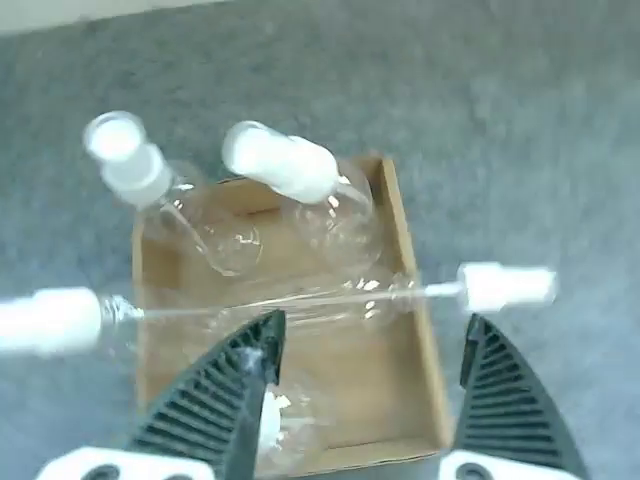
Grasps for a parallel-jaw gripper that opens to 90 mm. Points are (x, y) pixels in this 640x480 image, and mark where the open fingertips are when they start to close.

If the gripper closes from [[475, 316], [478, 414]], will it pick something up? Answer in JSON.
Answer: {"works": false, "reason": "finger_hits_object"}

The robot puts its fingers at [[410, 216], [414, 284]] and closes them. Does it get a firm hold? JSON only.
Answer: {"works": false, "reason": "misses"}

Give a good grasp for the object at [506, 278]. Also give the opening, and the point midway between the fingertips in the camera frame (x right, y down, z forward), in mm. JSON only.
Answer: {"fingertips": [[491, 259], [502, 350]], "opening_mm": 37, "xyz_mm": [68, 26, 185]}

